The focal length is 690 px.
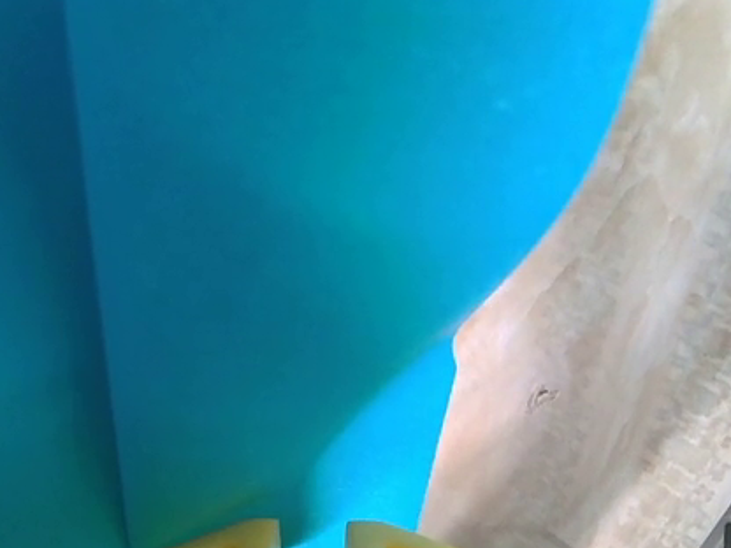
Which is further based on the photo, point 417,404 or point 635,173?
point 635,173

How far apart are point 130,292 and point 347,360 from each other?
35mm

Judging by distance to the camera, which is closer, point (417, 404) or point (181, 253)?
point (181, 253)

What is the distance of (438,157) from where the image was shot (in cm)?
9.4

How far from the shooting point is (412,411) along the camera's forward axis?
0.107 metres

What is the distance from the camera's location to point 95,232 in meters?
0.059

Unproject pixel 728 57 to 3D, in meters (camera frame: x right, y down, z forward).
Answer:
(0.086, -0.052, 0.174)

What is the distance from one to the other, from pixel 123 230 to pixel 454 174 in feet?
0.166

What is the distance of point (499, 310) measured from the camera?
4.86 inches

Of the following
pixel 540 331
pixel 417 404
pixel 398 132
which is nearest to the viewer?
pixel 398 132

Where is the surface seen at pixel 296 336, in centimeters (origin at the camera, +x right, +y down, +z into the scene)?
(-0.8, 0.8, 8.3)

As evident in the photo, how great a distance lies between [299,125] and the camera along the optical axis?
7.4 centimetres

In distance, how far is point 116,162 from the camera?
0.059 m

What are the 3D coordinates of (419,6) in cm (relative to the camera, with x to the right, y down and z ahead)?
(0.6, -3.1, 8.1)

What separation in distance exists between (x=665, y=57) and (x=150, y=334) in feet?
0.400

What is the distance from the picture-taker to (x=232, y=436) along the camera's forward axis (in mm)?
80

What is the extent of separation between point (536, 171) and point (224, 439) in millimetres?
68

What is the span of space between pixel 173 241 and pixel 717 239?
20.0cm

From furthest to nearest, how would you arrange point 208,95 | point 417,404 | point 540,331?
1. point 540,331
2. point 417,404
3. point 208,95

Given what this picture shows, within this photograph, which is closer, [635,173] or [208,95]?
[208,95]

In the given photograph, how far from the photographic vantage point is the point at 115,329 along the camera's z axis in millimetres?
64

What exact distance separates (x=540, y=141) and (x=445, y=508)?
0.069 metres

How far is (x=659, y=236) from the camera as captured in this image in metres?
0.178
